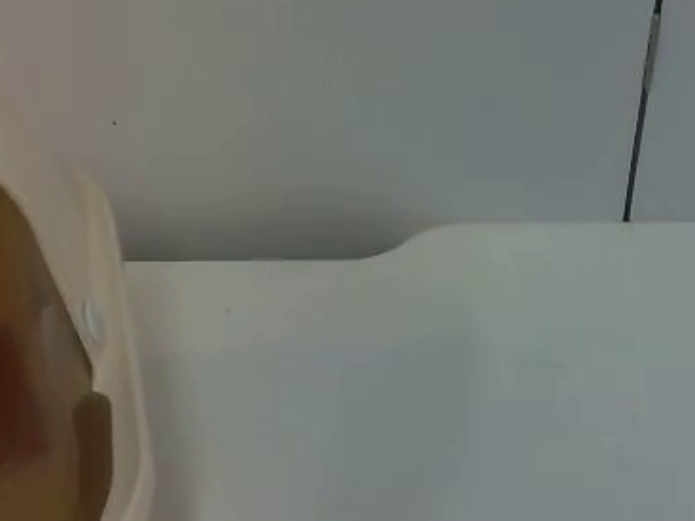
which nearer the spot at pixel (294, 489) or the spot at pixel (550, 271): The spot at pixel (294, 489)
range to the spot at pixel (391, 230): 0.696 metres
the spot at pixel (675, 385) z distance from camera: 0.589 metres
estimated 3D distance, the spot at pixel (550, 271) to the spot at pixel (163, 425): 0.232 metres
